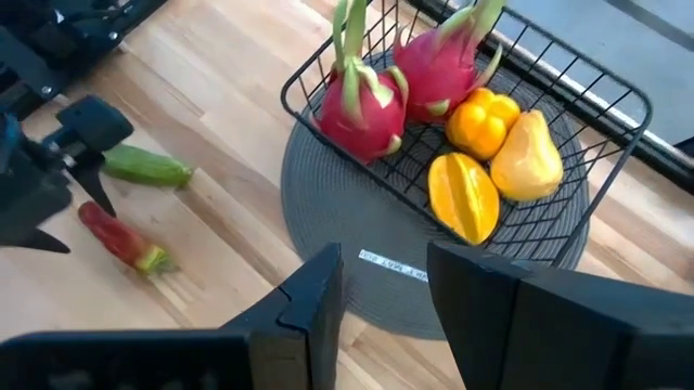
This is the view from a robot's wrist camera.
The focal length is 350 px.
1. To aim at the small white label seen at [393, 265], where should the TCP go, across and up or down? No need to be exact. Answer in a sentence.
The in-plane displacement between the gripper axis and the small white label seen at [393, 265] amounts to 34 millimeters right and 162 millimeters down.
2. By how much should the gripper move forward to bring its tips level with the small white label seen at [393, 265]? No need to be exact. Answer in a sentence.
The approach depth from the fingertips to the small white label seen at [393, 265] is about 256 millimeters.
